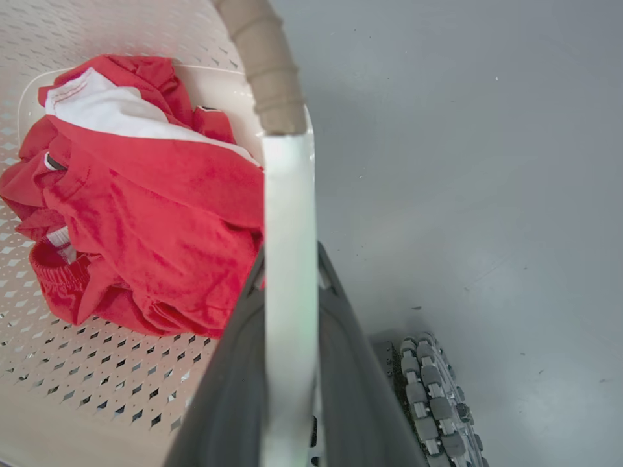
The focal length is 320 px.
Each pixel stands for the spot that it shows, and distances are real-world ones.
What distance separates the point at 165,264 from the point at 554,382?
1.113 feet

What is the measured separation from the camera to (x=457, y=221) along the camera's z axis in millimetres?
254

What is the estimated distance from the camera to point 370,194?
261 millimetres

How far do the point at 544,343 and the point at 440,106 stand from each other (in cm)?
21.1

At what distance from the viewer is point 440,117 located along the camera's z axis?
23.6cm

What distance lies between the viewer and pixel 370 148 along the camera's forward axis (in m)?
0.251

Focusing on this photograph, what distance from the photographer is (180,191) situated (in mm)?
176

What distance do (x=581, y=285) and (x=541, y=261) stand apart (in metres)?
0.045

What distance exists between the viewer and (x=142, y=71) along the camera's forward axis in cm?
20.3

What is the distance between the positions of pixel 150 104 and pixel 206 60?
61 millimetres

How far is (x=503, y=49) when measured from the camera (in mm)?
224

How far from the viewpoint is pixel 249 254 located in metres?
0.204

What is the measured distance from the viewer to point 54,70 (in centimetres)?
23.1

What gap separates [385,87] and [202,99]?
0.137 metres

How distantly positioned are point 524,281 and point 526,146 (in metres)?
0.103

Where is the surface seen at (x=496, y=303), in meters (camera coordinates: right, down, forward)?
(0.147, 0.056, 0.265)

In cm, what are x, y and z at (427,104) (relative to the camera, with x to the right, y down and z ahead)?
(8.3, -9.3, 23.5)

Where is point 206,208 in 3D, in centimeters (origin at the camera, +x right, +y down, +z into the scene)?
(-6.2, -1.4, 18.3)
